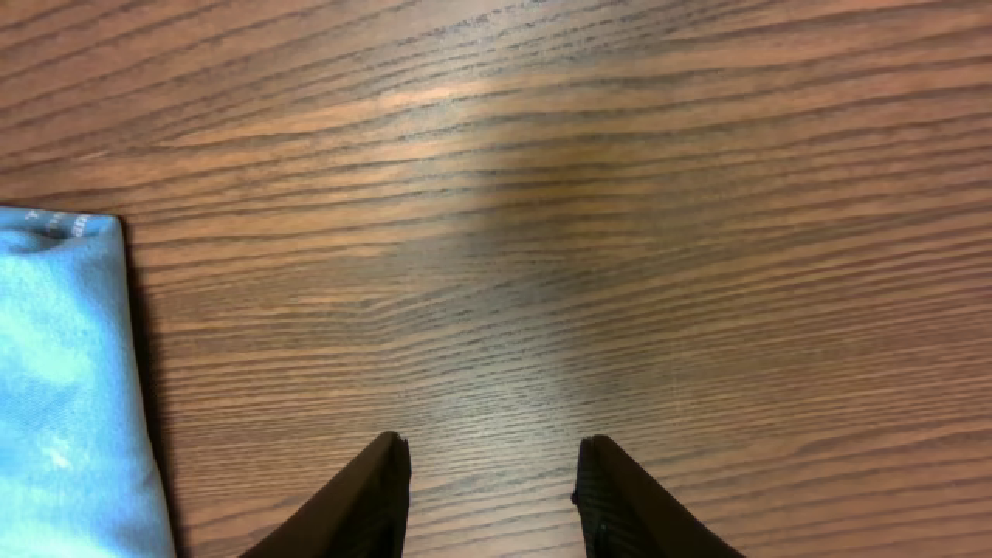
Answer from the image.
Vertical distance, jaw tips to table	104 millimetres.
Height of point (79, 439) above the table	17 millimetres.
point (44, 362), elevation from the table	17 millimetres.
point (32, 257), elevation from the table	18 millimetres.
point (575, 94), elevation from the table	0 millimetres.
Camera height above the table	181 millimetres.
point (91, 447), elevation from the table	17 millimetres.
